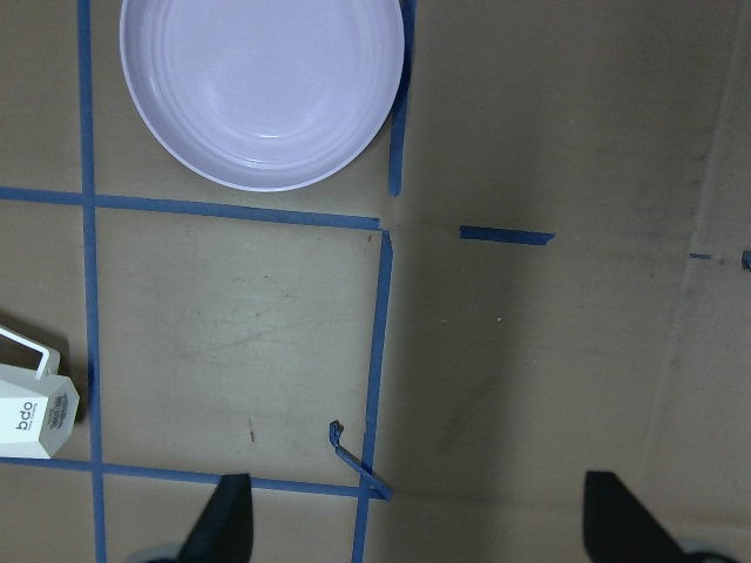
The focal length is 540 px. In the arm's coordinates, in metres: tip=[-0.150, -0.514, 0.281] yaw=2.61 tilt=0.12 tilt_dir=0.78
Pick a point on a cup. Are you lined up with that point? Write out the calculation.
Cup: pixel (38, 399)
Going straight down, the gripper lands at: (405, 276)
Offset right in the image ≈ -0.281 m
Offset up in the image ≈ -0.085 m
Image right, in the arm's axes = (cos(yaw), sin(yaw)) = (cos(2.61), sin(2.61)) = (-0.862, 0.507)
Image up, in the arm's axes = (-sin(yaw), cos(yaw)) = (-0.507, -0.862)
Move = offset right × image right + offset up × image up = -0.281 × (-0.862, 0.507) + (-0.085) × (-0.507, -0.862) = (0.285, -0.069) m
Goal = tip + move = (-0.150, -0.514) + (0.285, -0.069) = (0.135, -0.583) m
Distance to move = √(0.285² + (-0.069)²) = 0.293 m
Lined up (within 0.02 m)? 0.293 ≥ 0.02, so no
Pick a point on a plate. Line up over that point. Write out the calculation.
Plate: pixel (264, 94)
Going straight down, the gripper lands at: (405, 276)
Offset right in the image ≈ -0.105 m
Offset up in the image ≈ 0.140 m
Image right, in the arm's axes = (cos(yaw), sin(yaw)) = (cos(2.61), sin(2.61)) = (-0.862, 0.507)
Image up, in the arm's axes = (-sin(yaw), cos(yaw)) = (-0.507, -0.862)
Move = offset right × image right + offset up × image up = -0.105 × (-0.862, 0.507) + 0.140 × (-0.507, -0.862) = (0.020, -0.174) m
Goal = tip + move = (-0.150, -0.514) + (0.020, -0.174) = (-0.130, -0.688) m
Distance to move = √(0.020² + (-0.174)²) = 0.175 m
Lined up before the move (within 0.02 m)? 0.175 ≥ 0.02, so no
